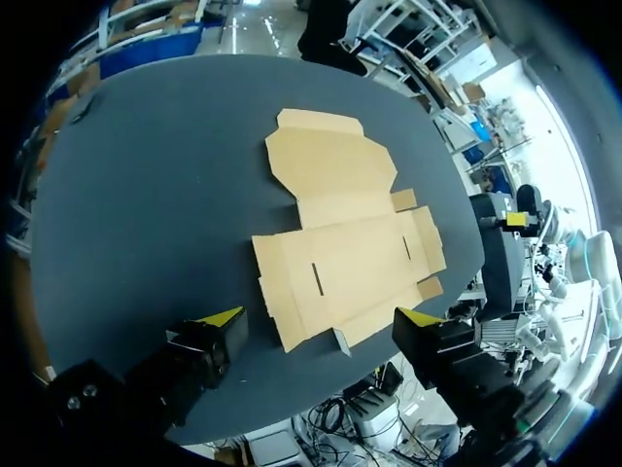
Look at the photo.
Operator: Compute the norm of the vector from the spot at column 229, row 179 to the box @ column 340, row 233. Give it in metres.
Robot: Close to 0.176 m.
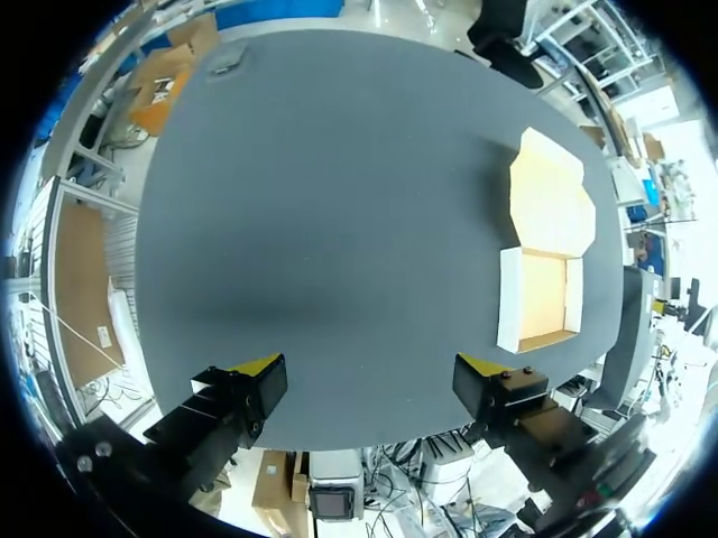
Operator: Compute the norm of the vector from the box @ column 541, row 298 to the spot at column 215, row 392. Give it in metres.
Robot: Close to 0.432 m.
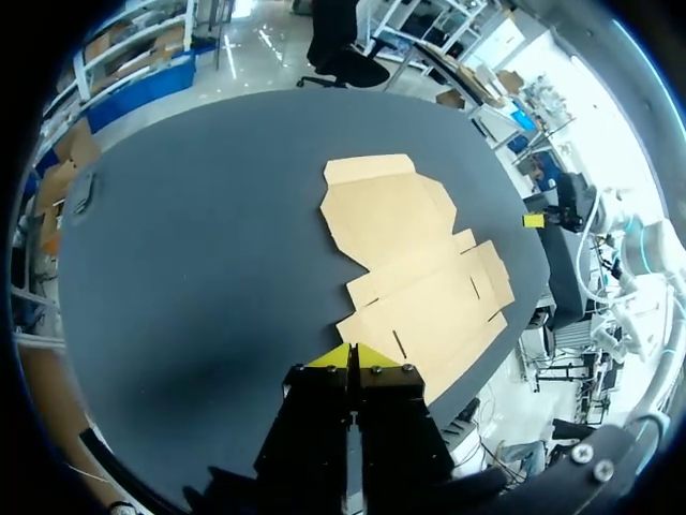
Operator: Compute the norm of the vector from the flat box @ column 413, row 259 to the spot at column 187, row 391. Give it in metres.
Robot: Close to 0.363 m.
